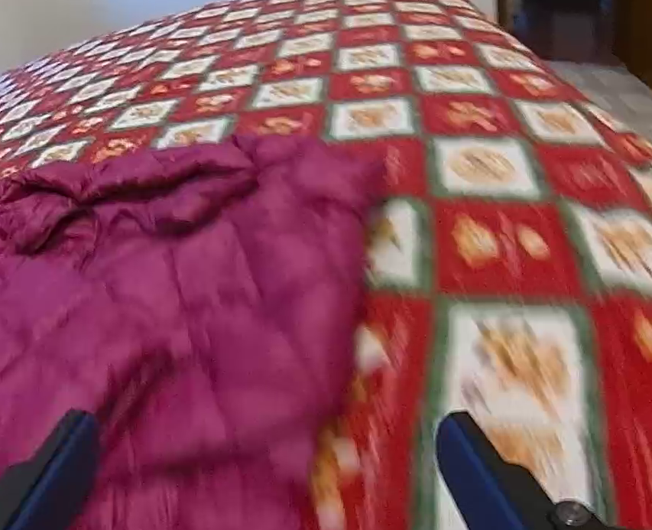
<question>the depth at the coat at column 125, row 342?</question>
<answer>About 9in.</answer>
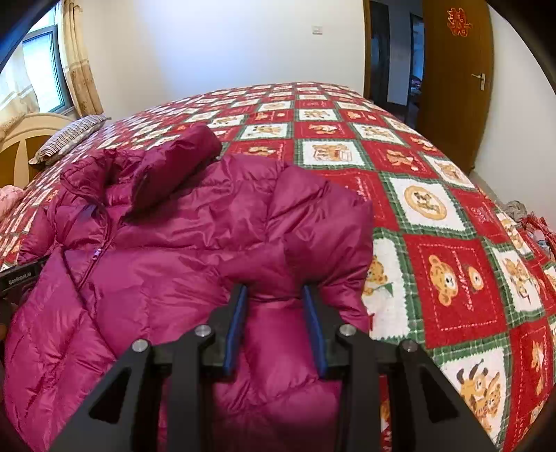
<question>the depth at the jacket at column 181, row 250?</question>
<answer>About 5in.</answer>
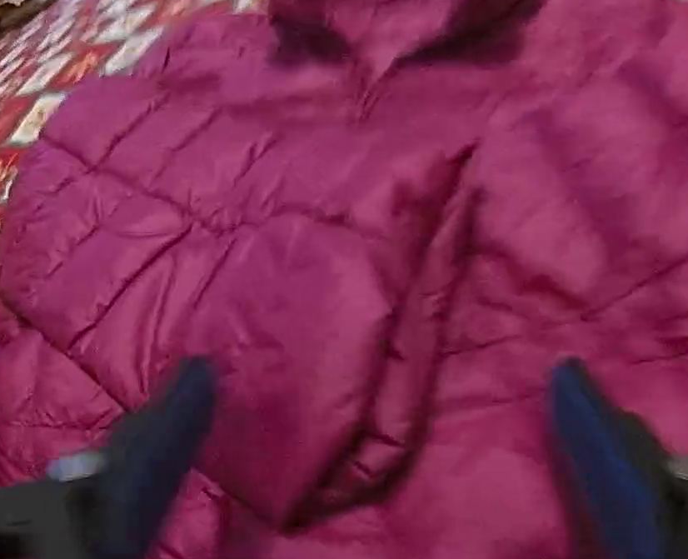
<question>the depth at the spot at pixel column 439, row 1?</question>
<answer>About 12in.</answer>
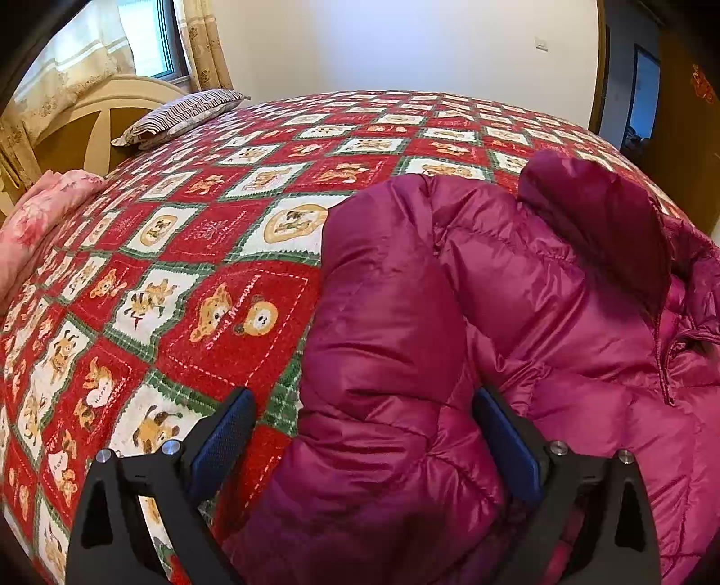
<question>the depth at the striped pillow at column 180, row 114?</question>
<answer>About 29in.</answer>
